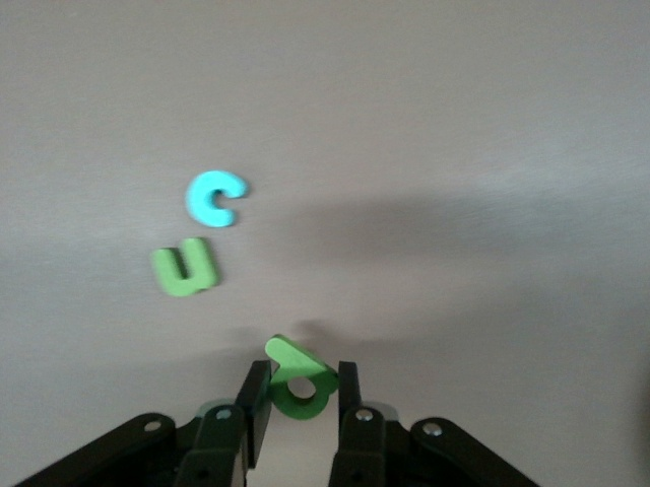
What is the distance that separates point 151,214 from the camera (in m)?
0.182

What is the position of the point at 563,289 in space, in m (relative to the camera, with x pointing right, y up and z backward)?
(0.113, -0.020, -0.188)

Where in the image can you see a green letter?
(302, 377)

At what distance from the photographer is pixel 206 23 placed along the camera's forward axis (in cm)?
17.8

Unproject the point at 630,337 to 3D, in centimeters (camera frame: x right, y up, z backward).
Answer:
(14.7, -4.4, -19.0)

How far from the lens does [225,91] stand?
18.0cm

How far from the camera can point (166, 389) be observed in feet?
0.609

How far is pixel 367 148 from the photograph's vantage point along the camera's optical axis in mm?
183

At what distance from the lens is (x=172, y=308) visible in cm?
18.4

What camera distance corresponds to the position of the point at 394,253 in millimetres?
185

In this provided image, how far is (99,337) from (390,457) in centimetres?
14.7

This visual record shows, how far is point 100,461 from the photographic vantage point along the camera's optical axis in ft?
0.310

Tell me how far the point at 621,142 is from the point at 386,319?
0.140m

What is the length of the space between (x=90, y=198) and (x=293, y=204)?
9.3 centimetres

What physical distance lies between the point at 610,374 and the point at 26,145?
0.975 ft
